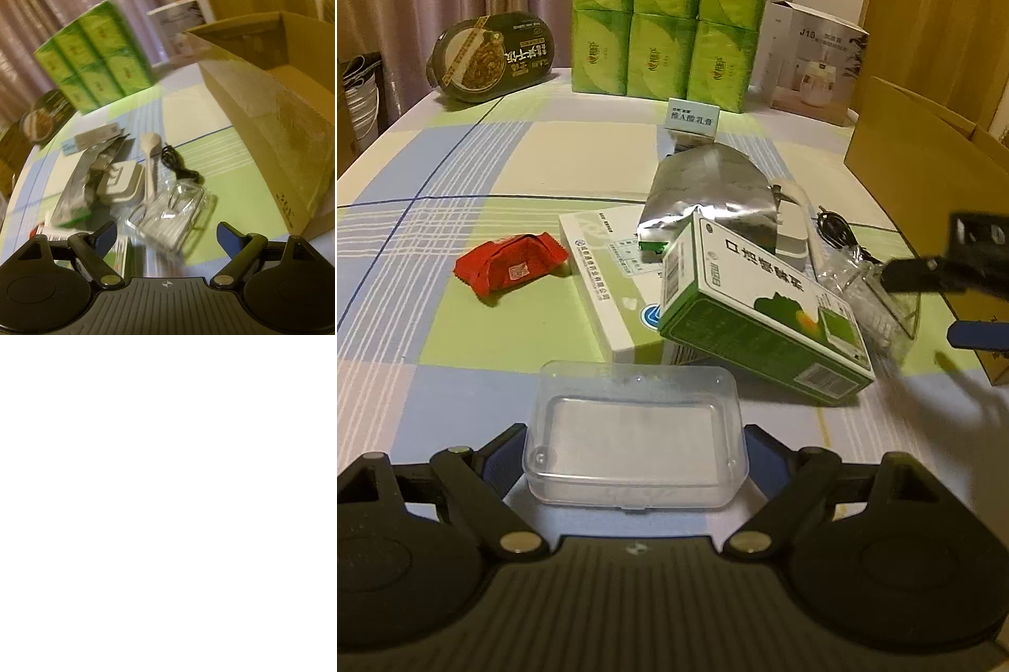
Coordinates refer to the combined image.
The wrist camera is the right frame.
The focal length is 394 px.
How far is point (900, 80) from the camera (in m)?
0.556
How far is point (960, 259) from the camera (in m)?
0.117
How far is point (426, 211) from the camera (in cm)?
28.0
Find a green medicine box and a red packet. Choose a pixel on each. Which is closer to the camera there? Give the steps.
Green medicine box: pixel (765, 311), depth ≈ 15.3 cm
Red packet: pixel (511, 262), depth ≈ 22.3 cm
Depths: 15.3 < 22.3
Closer: green medicine box
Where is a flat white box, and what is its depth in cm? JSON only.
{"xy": [613, 274], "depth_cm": 21.0}
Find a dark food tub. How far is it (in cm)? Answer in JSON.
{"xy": [494, 53], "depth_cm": 41.4}
